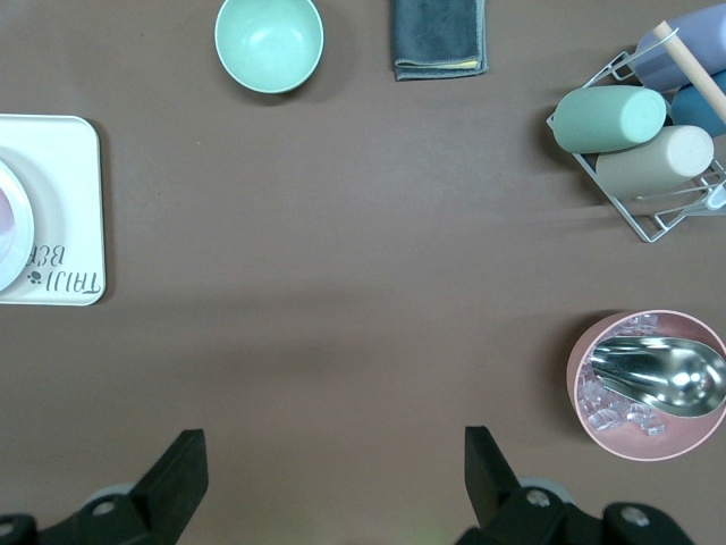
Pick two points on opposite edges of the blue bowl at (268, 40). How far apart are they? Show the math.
True size ≈ 13.5 cm
Edges: (216, 46), (322, 46)
Size in pixels = 322 − 216 = 106 px
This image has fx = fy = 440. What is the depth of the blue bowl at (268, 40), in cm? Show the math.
Depth = focal length × true size ÷ size in pixels = 440 × 13.5 ÷ 106 = 56.0 cm
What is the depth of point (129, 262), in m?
0.63
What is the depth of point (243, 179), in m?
0.61
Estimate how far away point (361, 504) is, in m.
0.67
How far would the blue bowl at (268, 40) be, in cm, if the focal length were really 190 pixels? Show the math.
Depth = focal length × true size ÷ size in pixels = 190 × 13.5 ÷ 106 = 24.2 cm
